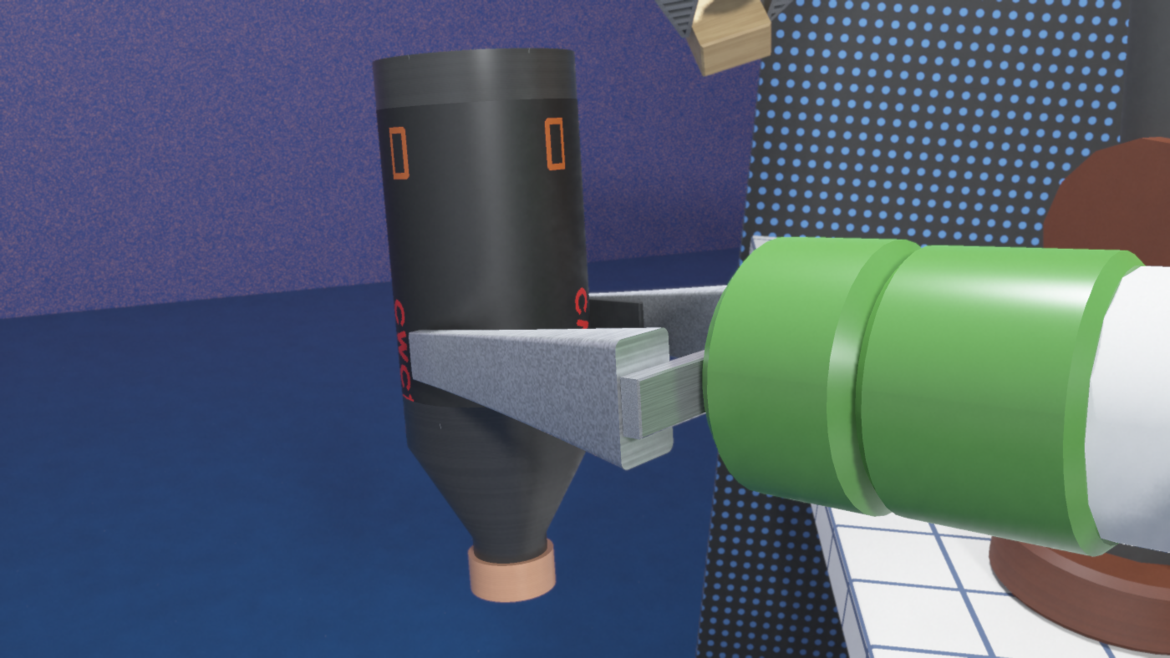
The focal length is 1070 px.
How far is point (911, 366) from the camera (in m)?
0.23
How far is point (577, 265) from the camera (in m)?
0.34
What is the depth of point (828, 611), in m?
1.40
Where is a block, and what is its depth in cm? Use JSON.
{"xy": [729, 34], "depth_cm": 71.5}
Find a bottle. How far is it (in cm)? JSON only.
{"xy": [485, 269], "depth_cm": 32.6}
